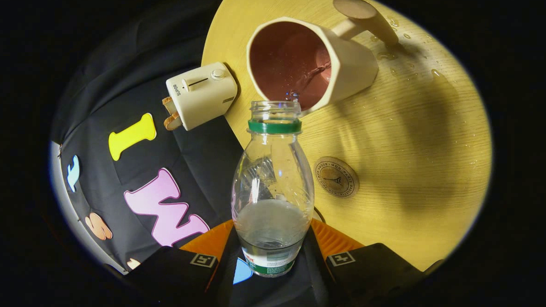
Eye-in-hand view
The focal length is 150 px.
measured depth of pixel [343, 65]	2.5 inches
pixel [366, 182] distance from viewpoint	8.1 inches
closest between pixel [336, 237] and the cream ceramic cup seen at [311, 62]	pixel [336, 237]
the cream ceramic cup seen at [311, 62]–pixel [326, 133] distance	4.9 inches
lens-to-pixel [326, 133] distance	8.9 inches
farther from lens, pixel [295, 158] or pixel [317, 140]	pixel [317, 140]
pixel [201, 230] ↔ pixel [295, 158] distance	24.6 inches
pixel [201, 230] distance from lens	19.6 inches
